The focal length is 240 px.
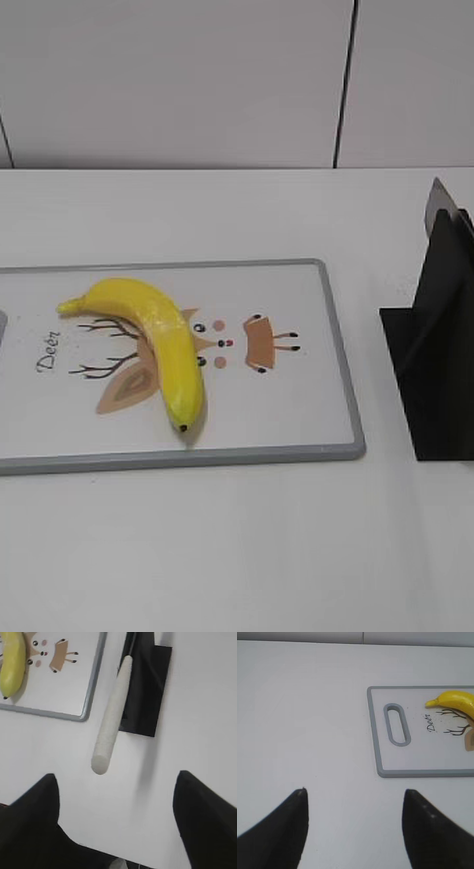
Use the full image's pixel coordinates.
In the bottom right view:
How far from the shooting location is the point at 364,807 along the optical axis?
36.4cm

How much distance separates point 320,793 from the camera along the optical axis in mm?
375

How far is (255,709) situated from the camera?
0.483 metres

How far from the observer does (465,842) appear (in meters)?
0.076

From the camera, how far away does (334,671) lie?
57.4 centimetres

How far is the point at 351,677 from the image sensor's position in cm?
56.2

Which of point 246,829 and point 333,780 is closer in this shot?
point 246,829

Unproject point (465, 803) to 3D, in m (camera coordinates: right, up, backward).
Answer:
(0.167, -0.080, -0.376)

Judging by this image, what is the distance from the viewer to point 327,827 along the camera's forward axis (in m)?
0.344

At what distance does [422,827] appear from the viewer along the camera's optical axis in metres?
0.093

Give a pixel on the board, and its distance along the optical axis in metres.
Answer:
[380, 745], 0.431 metres

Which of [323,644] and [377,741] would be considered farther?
[323,644]

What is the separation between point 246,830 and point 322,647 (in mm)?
492

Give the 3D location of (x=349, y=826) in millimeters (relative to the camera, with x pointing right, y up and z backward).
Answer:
(-9, -107, -346)

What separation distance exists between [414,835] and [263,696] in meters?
0.488

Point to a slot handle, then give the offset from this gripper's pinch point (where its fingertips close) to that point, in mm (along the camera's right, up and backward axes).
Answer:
(396,723), offset (80, 80, -348)

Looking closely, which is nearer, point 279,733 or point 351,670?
point 279,733
